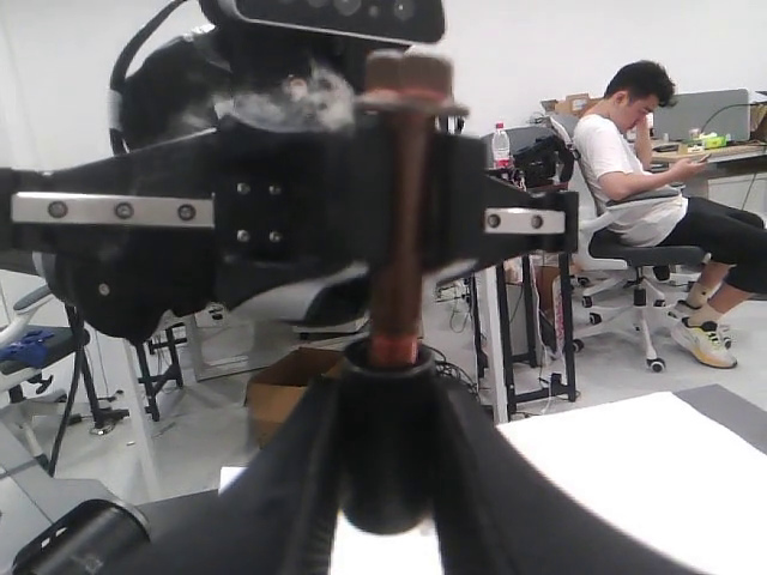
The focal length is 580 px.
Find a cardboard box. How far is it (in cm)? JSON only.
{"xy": [278, 386], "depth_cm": 221.9}
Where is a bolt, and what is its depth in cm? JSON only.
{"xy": [56, 209], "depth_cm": 15.1}
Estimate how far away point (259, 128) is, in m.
0.159
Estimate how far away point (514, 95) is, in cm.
355.6
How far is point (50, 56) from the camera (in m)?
2.799
